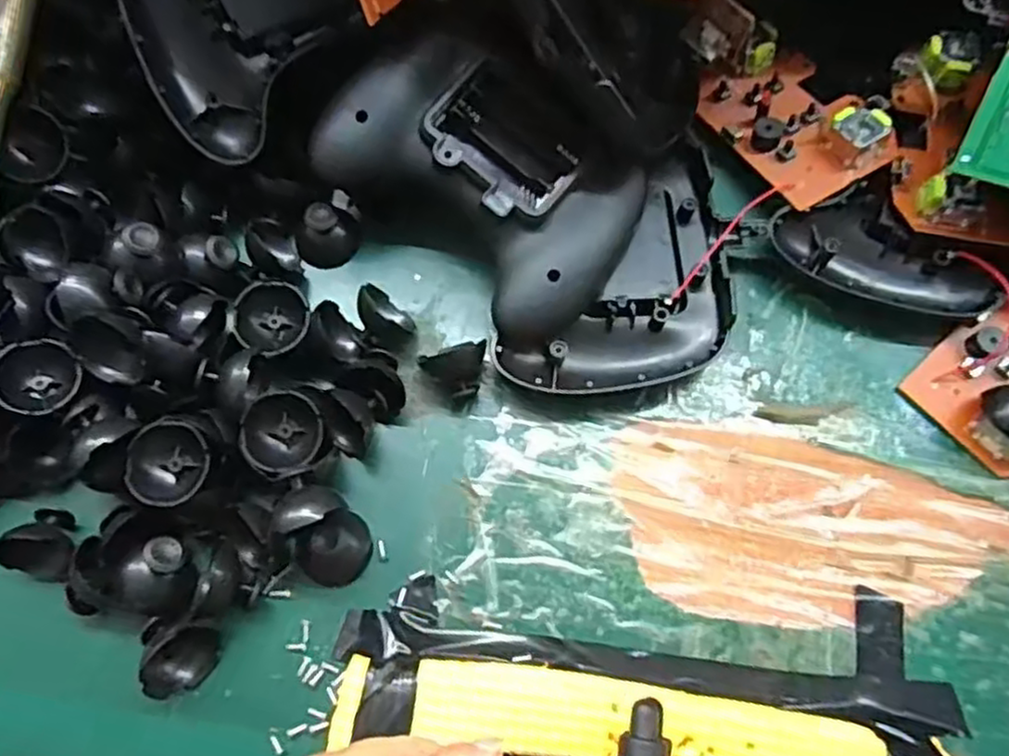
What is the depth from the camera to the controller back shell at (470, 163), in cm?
28.6
